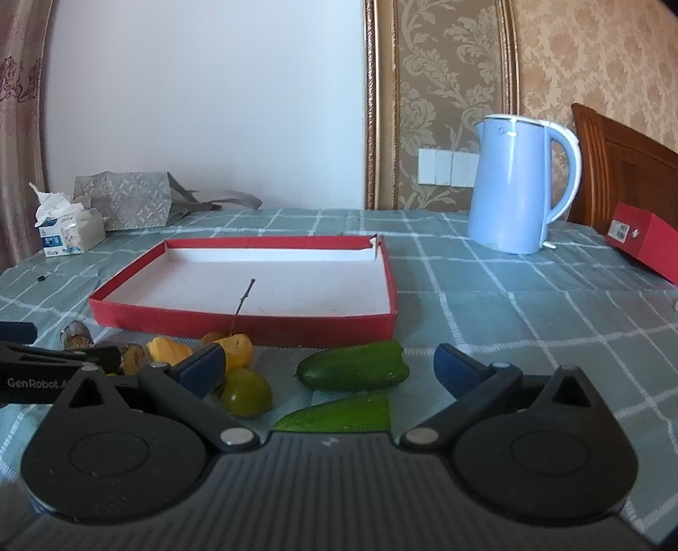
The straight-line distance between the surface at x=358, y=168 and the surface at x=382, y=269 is 53 centimetres.
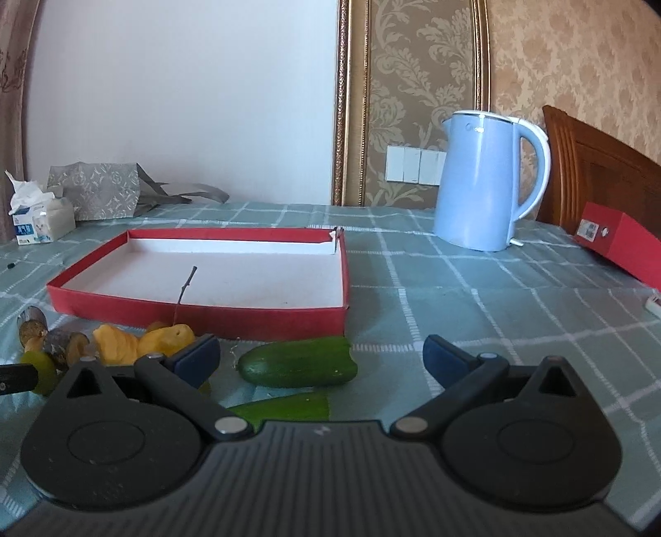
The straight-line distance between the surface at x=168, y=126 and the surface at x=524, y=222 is 102 centimetres.
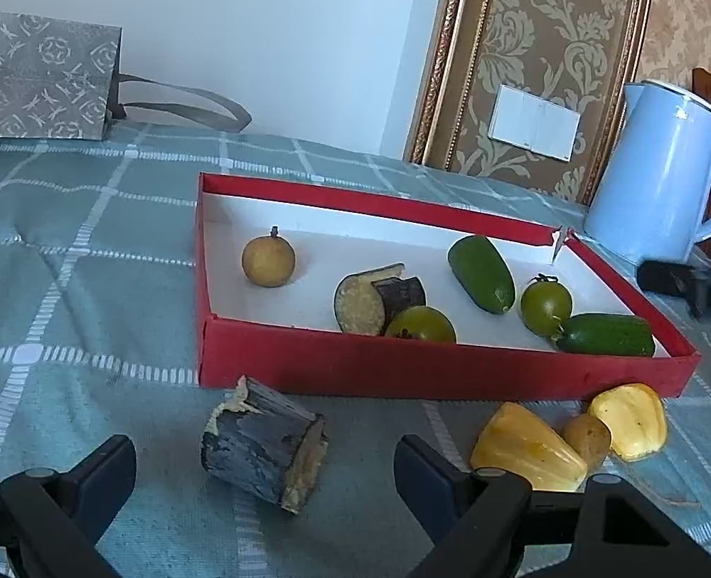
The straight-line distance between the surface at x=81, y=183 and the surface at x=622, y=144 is 62 centimetres.
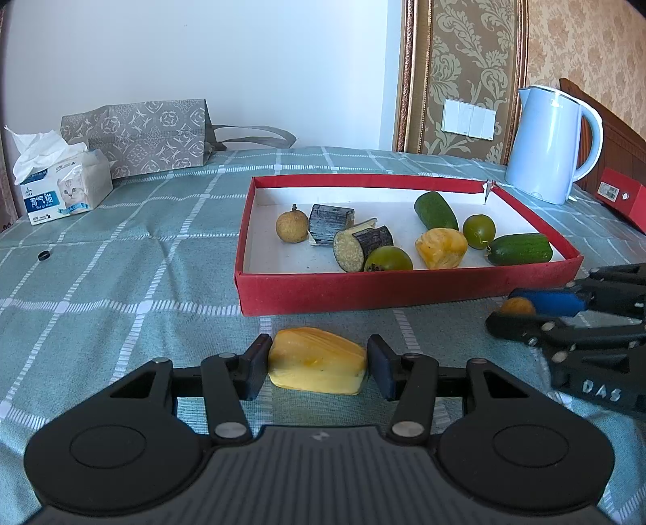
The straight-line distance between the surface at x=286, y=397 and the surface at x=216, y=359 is 6 centimetres.
